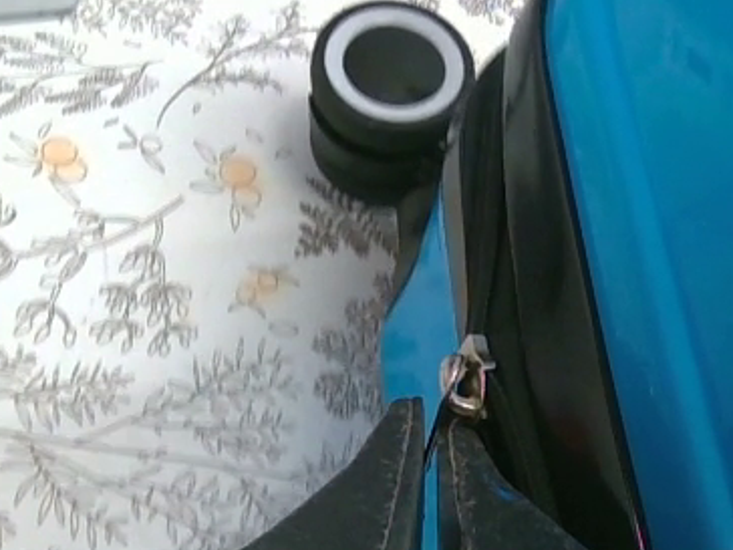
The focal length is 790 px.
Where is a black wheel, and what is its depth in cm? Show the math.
Position in the image: (393, 71)
Endpoints: (345, 190), (416, 6)
Size in the image = √((416 - 345)² + (190 - 6)²) = 197 px
True size ≈ 6.6 cm
Depth = focal length · true size / size in the image = 790 · 6.6 / 197 = 26.5 cm
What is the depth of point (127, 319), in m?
0.243
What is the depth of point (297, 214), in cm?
28.0
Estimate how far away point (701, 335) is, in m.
0.118
